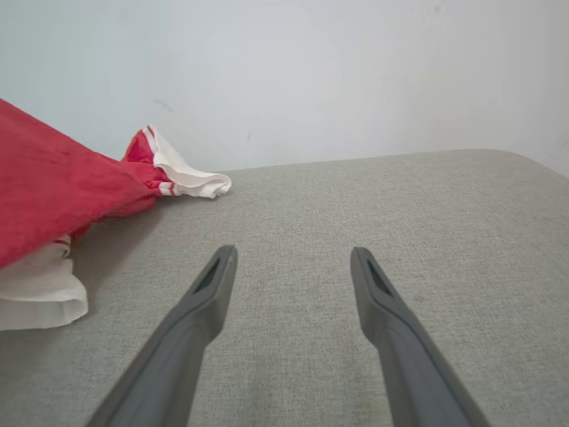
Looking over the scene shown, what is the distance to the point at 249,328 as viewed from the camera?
186mm

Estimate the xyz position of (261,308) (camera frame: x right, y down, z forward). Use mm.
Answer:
(-16, 63, 197)

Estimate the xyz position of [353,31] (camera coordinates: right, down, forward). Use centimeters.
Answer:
(12.2, -32.3, 50.8)

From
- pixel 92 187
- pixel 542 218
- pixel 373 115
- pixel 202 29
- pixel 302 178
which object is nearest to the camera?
pixel 92 187

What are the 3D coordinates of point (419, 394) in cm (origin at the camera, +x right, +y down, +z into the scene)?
(2.8, 3.8, 6.0)

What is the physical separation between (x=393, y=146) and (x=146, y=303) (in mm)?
562

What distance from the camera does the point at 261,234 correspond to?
0.263m

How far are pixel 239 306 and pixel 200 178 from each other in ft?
0.558

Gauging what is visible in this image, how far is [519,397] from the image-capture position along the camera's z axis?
0.140 meters

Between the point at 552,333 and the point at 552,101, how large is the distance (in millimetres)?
634

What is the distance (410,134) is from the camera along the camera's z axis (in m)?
0.601

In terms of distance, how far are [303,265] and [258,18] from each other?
0.472 metres

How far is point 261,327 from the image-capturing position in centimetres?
18.6

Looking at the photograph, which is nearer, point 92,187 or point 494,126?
point 92,187

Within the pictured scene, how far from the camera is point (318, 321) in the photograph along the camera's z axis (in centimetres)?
18.6

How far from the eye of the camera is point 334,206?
11.62 inches

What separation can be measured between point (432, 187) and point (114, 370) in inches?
12.70

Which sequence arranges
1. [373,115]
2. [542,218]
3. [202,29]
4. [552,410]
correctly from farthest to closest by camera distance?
[373,115] → [202,29] → [542,218] → [552,410]

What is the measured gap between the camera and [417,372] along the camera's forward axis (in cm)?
6.4

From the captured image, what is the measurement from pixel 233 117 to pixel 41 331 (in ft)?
1.577

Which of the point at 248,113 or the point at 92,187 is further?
the point at 248,113

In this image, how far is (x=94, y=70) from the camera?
550 millimetres

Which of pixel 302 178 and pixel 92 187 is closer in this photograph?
pixel 92 187
